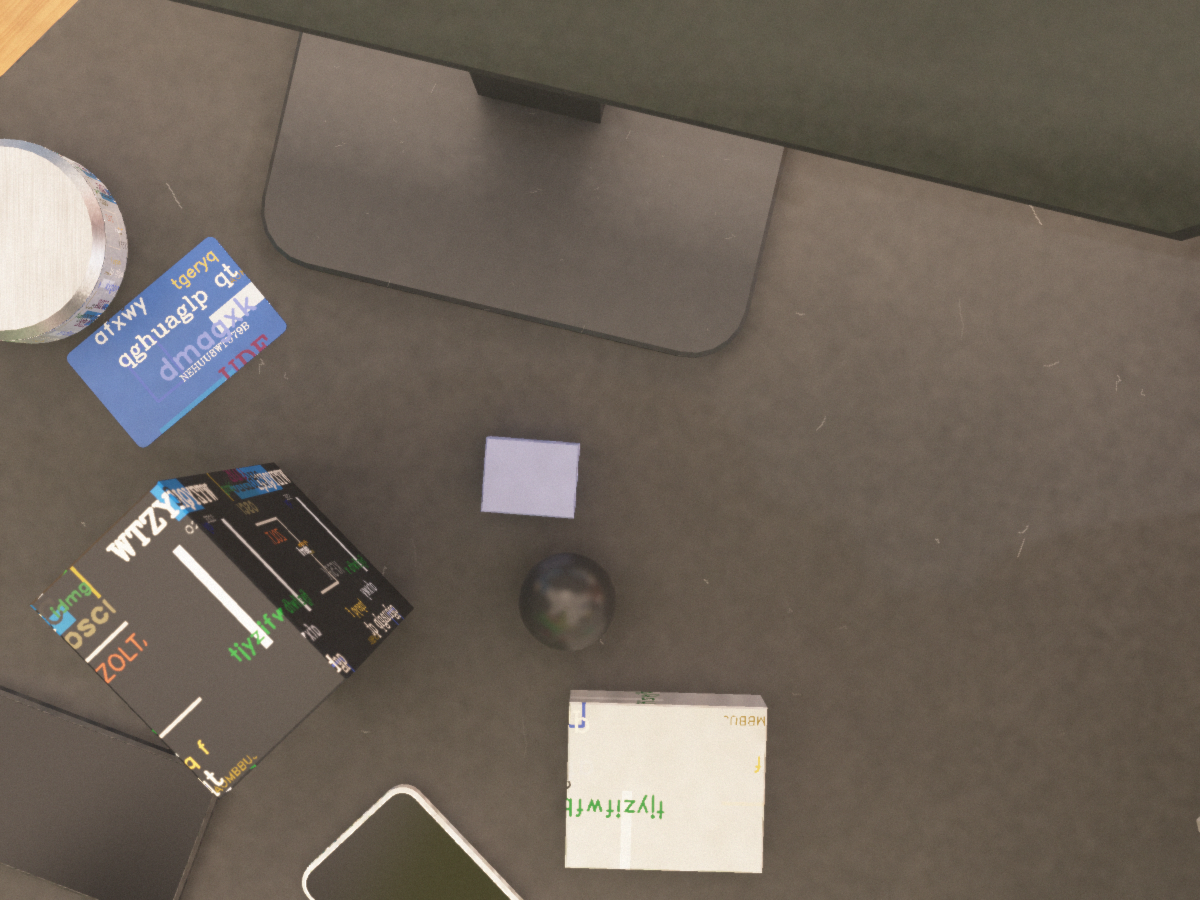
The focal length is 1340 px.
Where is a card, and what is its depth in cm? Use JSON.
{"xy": [176, 342], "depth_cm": 59.9}
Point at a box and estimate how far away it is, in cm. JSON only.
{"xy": [223, 614], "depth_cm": 44.4}
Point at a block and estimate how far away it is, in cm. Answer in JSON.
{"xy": [530, 477], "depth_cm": 58.0}
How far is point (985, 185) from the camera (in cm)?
48.8
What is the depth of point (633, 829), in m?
0.58
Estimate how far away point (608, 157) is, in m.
0.59
